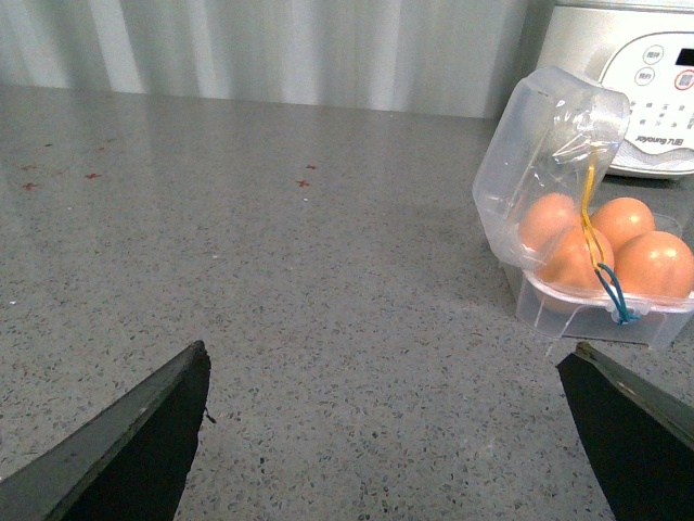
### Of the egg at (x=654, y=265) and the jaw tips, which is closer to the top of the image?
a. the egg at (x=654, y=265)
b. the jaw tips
a

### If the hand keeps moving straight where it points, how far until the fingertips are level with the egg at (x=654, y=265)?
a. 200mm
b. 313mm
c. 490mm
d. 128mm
d

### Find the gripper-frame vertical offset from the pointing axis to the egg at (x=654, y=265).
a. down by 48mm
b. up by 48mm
a

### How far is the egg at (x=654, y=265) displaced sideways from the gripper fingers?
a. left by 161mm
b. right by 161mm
b

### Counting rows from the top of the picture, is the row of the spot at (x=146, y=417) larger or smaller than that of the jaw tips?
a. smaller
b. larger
b

